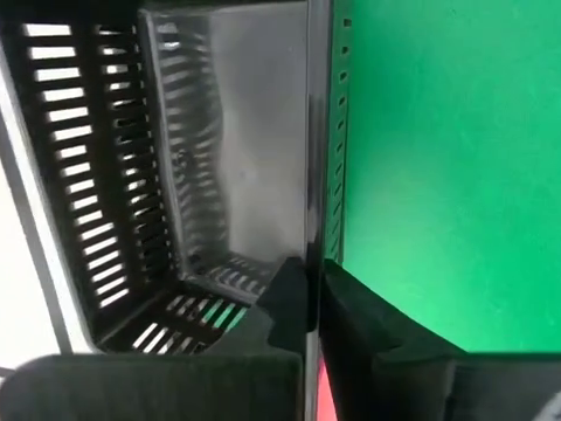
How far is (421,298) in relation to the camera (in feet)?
0.722

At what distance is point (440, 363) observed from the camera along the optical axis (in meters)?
0.039

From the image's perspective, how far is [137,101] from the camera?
0.176 meters

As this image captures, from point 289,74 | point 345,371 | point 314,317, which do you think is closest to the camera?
point 345,371

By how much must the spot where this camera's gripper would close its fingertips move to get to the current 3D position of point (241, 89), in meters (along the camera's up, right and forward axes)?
(0.075, -0.028, 0.063)

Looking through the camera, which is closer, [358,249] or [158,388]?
[158,388]

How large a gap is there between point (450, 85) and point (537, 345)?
6.10 inches

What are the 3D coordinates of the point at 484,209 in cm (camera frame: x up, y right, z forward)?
(0.0, 10.5, 19.3)

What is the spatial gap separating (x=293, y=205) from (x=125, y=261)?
8.2cm

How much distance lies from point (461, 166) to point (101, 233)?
0.567 feet

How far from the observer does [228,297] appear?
196 mm

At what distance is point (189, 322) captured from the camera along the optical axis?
18.2cm

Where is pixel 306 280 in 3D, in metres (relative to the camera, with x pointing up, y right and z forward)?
(-0.017, 0.006, 0.090)

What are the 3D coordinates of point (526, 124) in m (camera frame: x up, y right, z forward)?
(0.040, 0.114, 0.175)

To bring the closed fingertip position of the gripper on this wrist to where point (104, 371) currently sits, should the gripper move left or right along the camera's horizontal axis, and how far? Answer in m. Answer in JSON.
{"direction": "left", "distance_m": 0.026}

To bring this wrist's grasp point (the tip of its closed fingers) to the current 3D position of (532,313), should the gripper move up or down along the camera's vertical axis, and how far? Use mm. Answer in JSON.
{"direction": "down", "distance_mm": 37}

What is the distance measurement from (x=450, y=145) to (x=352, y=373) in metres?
0.150

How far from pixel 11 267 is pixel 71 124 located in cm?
24.5

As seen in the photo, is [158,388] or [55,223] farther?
[55,223]

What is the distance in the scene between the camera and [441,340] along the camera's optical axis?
0.062 m

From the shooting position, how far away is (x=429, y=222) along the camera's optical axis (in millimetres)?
203

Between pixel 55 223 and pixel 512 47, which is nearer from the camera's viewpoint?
pixel 55 223

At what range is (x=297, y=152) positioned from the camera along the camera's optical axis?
0.556 ft

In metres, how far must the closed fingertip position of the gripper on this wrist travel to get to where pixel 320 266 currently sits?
0.014

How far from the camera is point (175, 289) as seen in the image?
19.7 cm

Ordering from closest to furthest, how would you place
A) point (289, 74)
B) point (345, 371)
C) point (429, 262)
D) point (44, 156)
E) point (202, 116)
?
point (345, 371) < point (44, 156) < point (289, 74) < point (202, 116) < point (429, 262)

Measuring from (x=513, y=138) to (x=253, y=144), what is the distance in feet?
0.405
